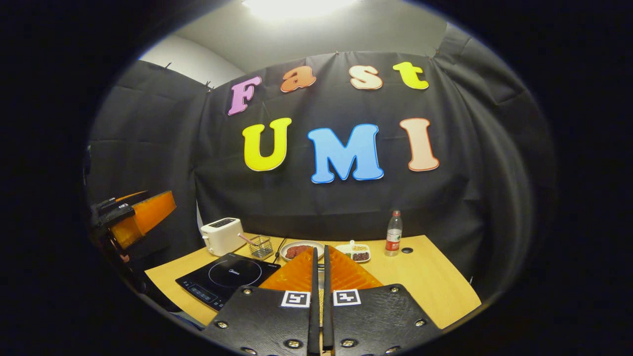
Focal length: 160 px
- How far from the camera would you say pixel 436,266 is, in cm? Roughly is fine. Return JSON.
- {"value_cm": 38}
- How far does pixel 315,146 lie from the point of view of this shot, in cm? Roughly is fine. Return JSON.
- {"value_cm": 79}
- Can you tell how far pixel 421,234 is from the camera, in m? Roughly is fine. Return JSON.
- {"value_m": 0.66}
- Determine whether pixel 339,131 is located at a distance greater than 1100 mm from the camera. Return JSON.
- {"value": false}
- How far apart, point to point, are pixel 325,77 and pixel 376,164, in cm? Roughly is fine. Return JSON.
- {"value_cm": 67}
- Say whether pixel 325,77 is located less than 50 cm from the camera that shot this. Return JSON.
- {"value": false}
